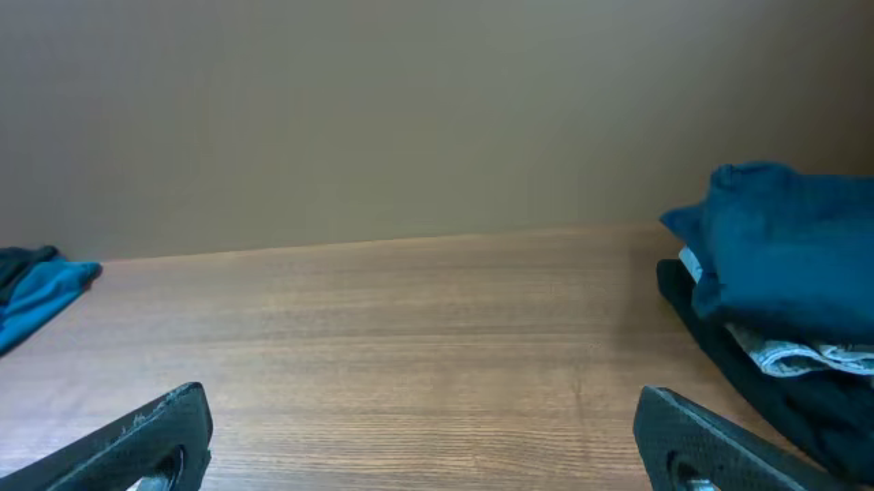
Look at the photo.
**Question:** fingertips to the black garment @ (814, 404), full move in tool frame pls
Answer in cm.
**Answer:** It's 23.3 centimetres right, 12.9 centimetres down and 13.3 centimetres forward in the gripper's frame.

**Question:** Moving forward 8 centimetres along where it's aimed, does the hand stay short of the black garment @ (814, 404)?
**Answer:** Yep

